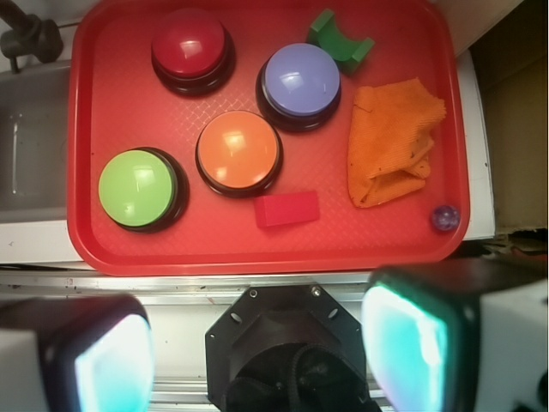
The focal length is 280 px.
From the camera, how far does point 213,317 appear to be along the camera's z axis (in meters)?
0.294

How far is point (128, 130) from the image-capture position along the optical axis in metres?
0.298

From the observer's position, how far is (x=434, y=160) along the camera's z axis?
297 millimetres

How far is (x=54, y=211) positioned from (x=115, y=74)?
0.167 meters

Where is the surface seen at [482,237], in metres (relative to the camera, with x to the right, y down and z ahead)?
(0.252, 0.031, 0.305)

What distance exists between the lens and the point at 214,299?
0.968 ft

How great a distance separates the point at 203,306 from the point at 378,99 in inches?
11.11

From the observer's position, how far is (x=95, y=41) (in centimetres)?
30.5

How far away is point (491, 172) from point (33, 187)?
52.7 centimetres

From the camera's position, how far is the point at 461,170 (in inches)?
11.13

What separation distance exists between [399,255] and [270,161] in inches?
6.37

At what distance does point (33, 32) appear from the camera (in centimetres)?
28.5

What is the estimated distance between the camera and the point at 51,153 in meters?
0.307

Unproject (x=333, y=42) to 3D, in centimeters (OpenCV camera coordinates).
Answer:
(7.5, -17.3, 28.4)

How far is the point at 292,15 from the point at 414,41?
14.1 centimetres

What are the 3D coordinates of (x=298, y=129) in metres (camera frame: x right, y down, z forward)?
(0.039, -0.083, 0.289)

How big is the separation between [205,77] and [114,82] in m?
0.107

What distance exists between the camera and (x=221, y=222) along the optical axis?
0.292 m
